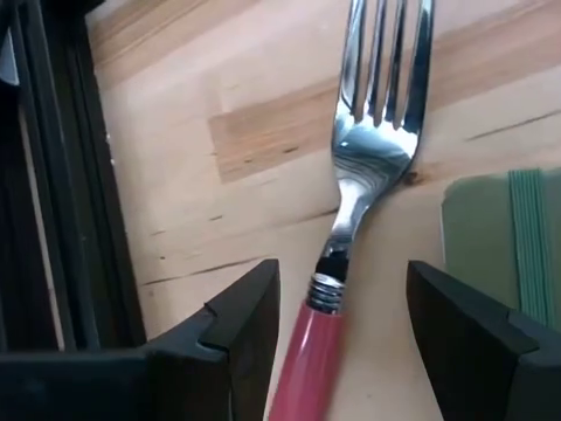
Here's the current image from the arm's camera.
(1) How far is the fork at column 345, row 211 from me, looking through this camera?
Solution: It's 4.4 inches away.
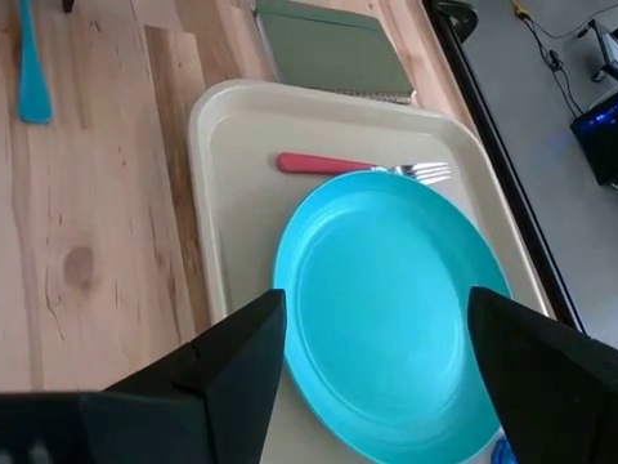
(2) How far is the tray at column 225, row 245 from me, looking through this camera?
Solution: It's 13.0 inches away.
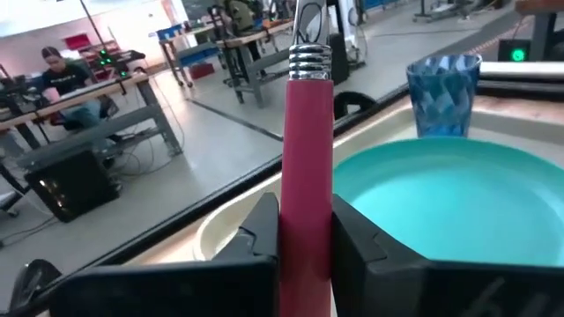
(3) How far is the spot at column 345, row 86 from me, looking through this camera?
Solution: It's 127.7 inches away.
